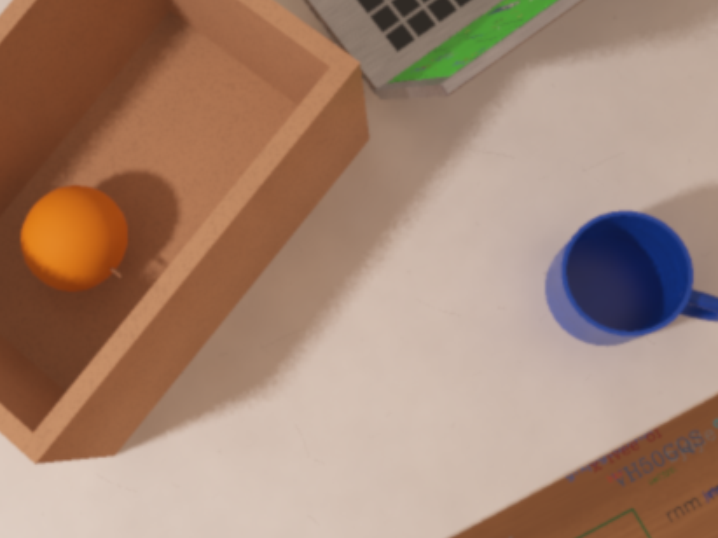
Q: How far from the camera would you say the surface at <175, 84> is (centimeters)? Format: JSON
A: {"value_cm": 79.9}
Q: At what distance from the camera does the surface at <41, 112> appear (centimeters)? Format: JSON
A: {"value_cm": 73.7}
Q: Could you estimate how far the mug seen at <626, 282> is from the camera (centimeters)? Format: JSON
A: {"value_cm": 76.1}
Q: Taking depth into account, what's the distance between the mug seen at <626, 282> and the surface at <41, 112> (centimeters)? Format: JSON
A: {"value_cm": 43.2}
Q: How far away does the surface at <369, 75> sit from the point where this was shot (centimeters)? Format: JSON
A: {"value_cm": 78.3}
